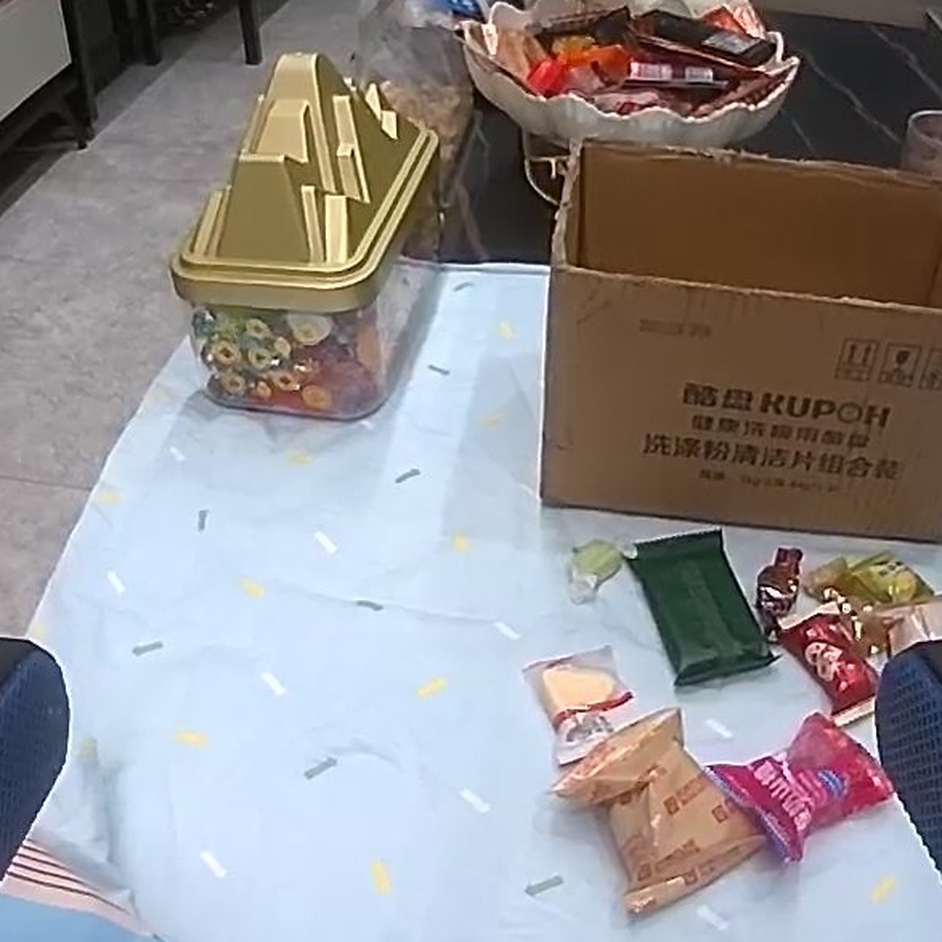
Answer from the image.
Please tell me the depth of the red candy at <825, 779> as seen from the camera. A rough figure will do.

~361 millimetres

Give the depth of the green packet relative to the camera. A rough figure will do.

~459 millimetres

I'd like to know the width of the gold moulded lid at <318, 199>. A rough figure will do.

~103 millimetres

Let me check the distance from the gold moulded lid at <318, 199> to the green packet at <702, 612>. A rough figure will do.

~297 millimetres

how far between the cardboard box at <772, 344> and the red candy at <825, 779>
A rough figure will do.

~193 millimetres

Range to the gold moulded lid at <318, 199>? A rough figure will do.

~533 millimetres

